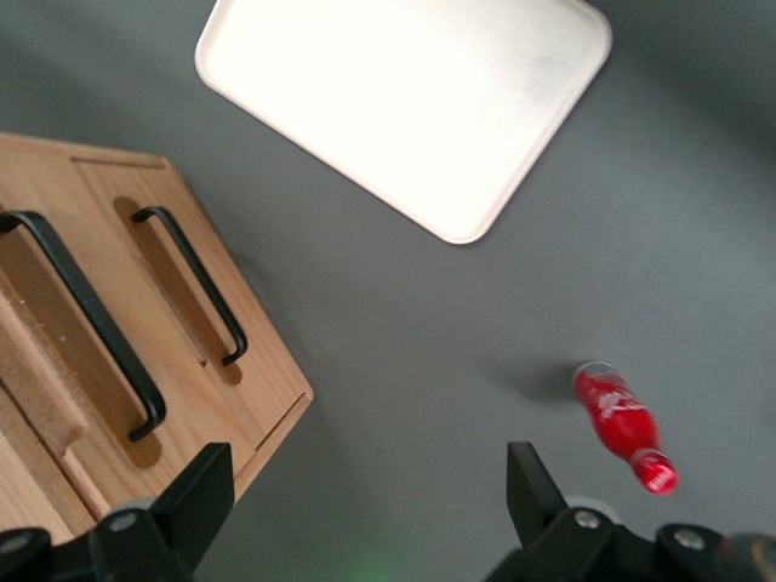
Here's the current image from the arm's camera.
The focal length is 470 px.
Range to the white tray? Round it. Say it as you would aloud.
twenty inches
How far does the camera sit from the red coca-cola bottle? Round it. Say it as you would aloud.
sixteen inches
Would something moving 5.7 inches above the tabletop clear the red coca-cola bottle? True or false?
false
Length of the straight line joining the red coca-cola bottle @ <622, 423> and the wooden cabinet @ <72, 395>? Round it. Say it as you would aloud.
seventeen inches
